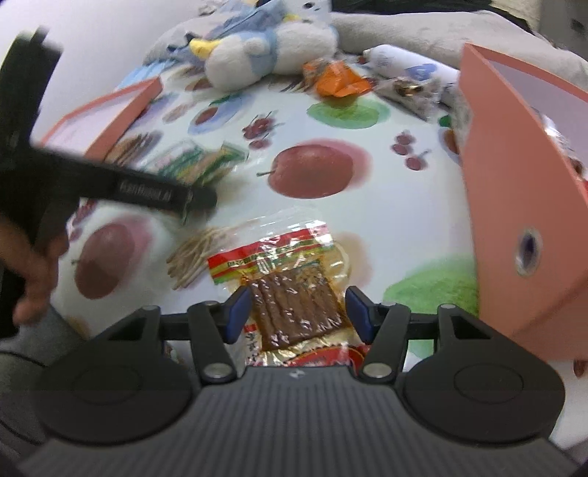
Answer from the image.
Q1. distance from point [216, 98] to the green packet at pixel [199, 161]?
A1. approximately 232 mm

Q2. What's the z-distance of point [317, 169] from the camera?
A2. approximately 263 mm

Q3. What depth would a depth sensor at the camera report for point [160, 145]?
A3. approximately 326 mm

